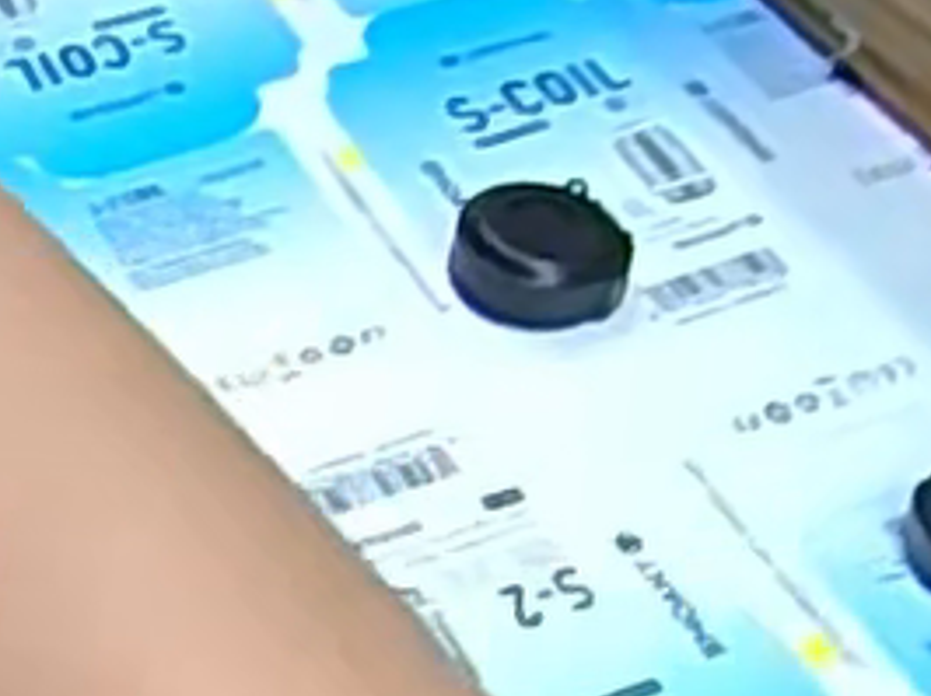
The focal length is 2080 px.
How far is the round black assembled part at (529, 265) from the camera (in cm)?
37.4
